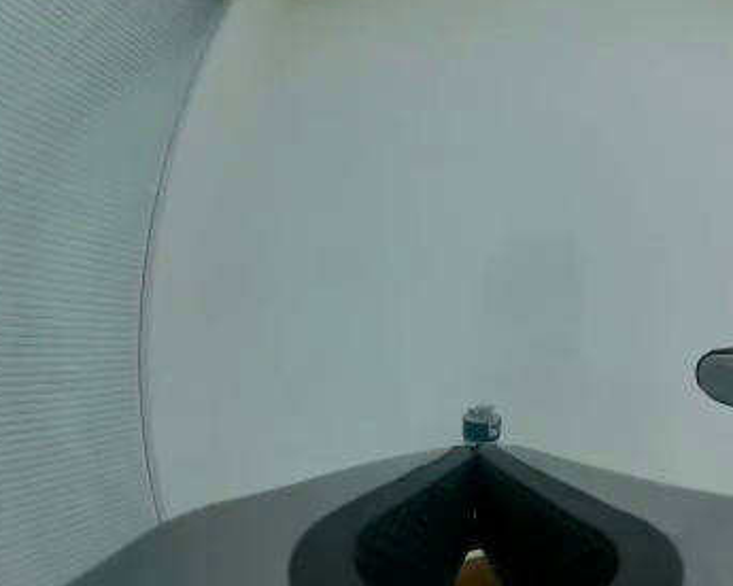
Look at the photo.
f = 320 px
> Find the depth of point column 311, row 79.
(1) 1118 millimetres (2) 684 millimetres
1
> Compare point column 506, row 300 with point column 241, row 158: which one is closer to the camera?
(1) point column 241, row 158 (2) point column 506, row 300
2
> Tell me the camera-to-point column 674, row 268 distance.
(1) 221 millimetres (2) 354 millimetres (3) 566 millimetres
3
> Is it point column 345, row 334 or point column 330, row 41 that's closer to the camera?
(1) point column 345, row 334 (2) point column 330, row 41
1
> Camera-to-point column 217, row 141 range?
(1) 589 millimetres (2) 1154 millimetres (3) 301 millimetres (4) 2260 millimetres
2
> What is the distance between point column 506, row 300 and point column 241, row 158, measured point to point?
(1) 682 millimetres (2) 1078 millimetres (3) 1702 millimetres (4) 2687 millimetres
2
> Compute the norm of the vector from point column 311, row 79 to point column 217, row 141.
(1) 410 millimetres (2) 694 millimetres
1
